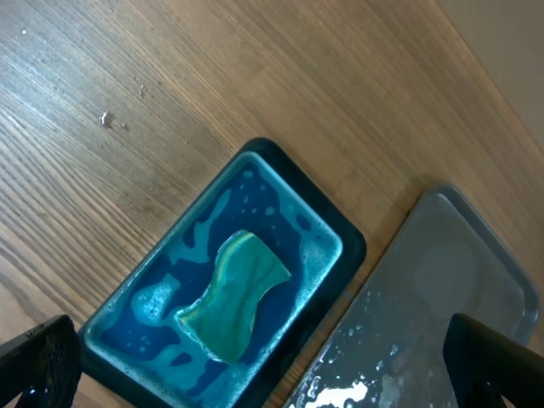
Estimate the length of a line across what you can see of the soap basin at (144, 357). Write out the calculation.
Actual size ≈ 19.4 cm
Edge pixels: (161, 240), (293, 358)
Size in pixels = √((293 − 161)² + (358 − 240)²) = 177 px
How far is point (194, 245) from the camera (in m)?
0.379
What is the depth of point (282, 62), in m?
0.431
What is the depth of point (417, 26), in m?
0.511
